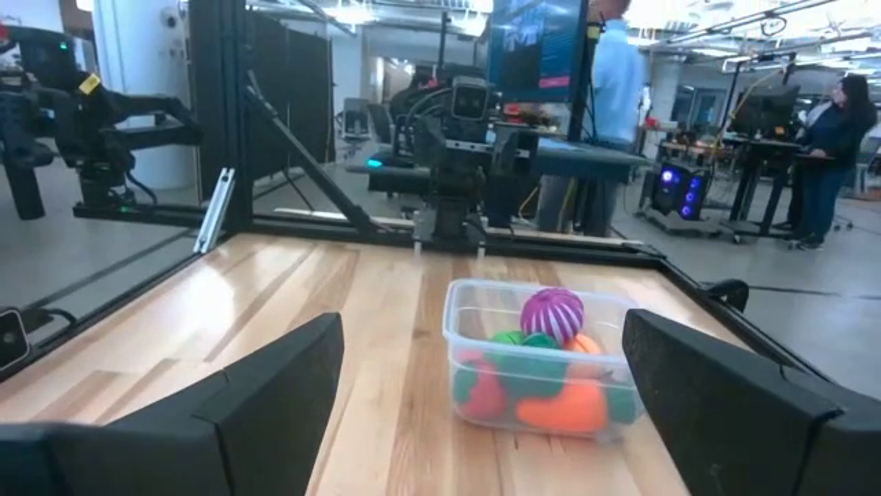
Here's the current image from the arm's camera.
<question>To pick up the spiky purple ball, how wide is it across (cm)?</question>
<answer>5</answer>
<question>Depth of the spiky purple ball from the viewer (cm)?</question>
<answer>37</answer>
